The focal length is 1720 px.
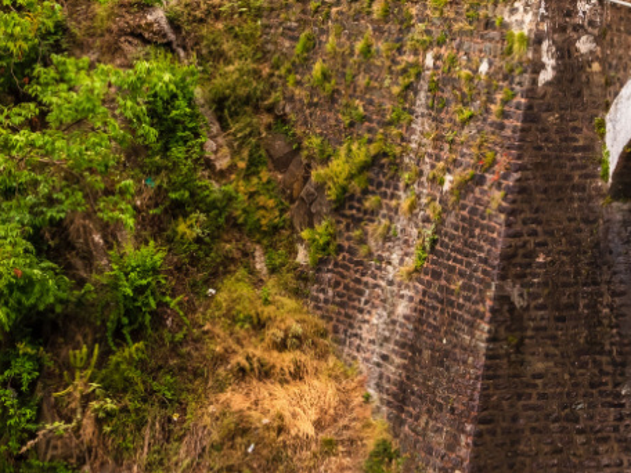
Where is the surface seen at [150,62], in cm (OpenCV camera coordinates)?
(-198, -209, 2055)

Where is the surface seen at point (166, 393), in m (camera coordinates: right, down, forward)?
(-1.78, 1.88, 20.64)

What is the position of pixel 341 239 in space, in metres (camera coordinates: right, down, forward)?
(0.30, 0.04, 21.02)

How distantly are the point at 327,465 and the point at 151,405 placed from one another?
8.16ft

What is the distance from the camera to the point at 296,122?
2235 centimetres

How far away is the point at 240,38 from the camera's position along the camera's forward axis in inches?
917

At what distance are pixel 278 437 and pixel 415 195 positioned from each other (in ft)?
10.5

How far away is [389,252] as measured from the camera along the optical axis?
20.2 metres

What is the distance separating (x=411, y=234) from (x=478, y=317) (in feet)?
6.07

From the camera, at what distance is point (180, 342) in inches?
831

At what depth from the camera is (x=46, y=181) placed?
20.1 metres

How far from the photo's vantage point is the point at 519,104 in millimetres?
18565

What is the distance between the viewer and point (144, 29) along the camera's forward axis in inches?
921

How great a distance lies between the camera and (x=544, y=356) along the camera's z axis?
726 inches

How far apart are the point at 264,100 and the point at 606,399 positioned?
6579 mm

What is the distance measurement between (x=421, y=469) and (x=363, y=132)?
4.49 metres

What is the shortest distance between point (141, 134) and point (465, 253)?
4.59 m

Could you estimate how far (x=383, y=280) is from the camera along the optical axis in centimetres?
2016
